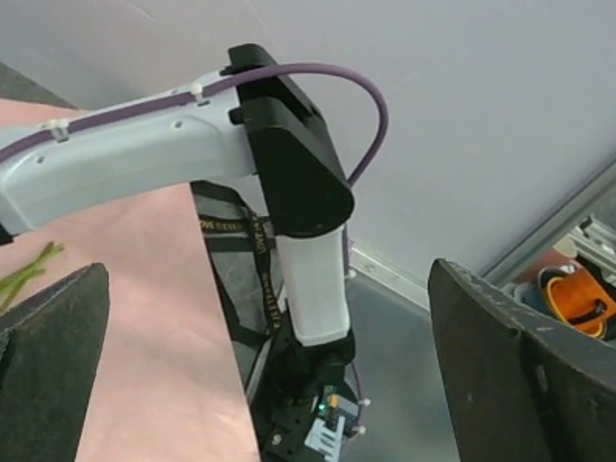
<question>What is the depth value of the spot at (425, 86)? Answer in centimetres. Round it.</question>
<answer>The range from the camera to the spot at (425, 86) is 81 cm.</answer>
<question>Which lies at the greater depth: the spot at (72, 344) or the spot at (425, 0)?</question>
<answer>Between the spot at (72, 344) and the spot at (425, 0), the greater distance from the camera belongs to the spot at (425, 0).</answer>
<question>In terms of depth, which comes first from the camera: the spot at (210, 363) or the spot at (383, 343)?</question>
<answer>Weighing the spot at (210, 363) against the spot at (383, 343) for camera distance, the nearer is the spot at (210, 363).</answer>
